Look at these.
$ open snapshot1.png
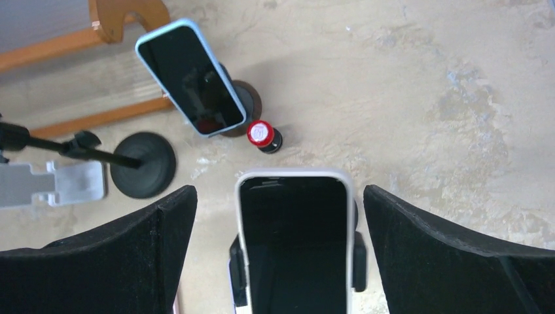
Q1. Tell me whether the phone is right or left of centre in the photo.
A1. Left

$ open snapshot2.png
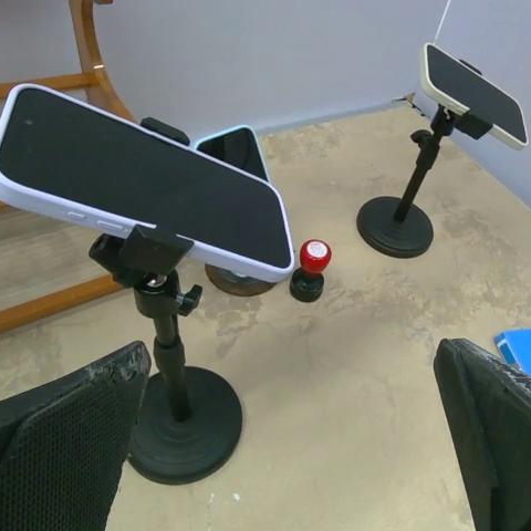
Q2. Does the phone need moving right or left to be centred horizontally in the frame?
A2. Right

